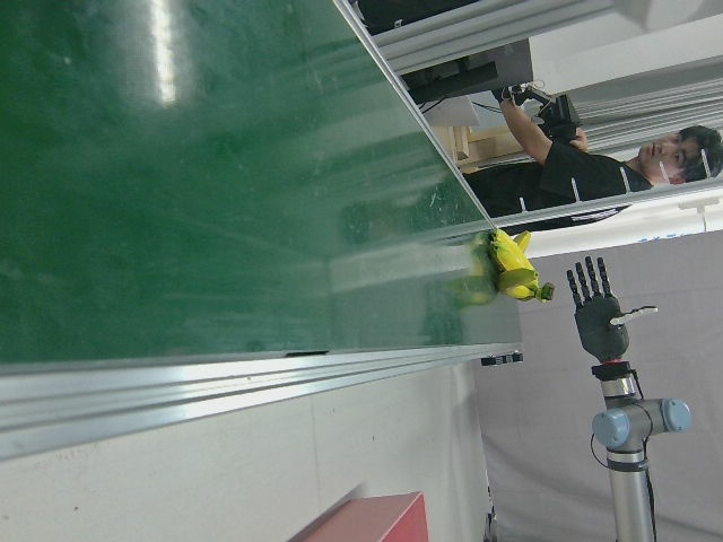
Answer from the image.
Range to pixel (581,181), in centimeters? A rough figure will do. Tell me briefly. 175 centimetres from the camera.
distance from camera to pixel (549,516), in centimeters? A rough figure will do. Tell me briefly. 160 centimetres from the camera.
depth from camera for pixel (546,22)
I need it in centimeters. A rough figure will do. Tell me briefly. Roughly 63 centimetres from the viewpoint.
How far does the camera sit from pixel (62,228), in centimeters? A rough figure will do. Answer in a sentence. I'd estimate 13 centimetres.
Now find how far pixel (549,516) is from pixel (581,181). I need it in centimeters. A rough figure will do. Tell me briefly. 108 centimetres
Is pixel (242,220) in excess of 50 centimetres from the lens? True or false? False.
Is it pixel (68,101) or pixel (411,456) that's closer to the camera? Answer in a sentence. That would be pixel (68,101).
